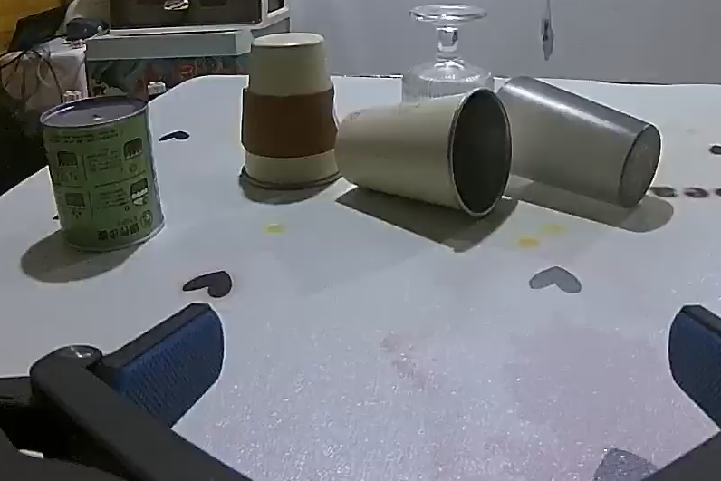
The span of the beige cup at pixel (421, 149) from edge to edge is seven centimetres.
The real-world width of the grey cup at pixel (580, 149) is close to seven centimetres.
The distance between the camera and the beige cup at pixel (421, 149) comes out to forty-two centimetres.
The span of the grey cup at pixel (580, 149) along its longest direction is eleven centimetres.
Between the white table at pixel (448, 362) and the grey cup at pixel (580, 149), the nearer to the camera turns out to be the white table.
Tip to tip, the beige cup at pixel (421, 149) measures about twelve centimetres.
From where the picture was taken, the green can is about thirty-seven centimetres away.
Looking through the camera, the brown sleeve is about forty-seven centimetres away.
